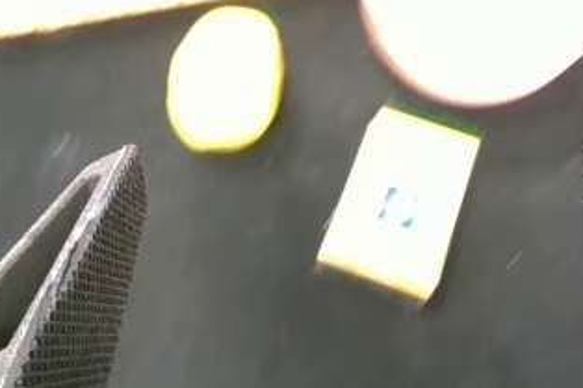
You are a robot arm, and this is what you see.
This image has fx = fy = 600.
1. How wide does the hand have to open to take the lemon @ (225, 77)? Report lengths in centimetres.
Close to 6.4 cm.
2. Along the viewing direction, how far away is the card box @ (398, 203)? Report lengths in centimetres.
Somewhere near 31.7 cm.
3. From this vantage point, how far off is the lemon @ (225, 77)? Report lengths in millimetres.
Around 332 mm.
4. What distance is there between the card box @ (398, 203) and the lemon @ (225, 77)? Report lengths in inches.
I get 4.6 in.
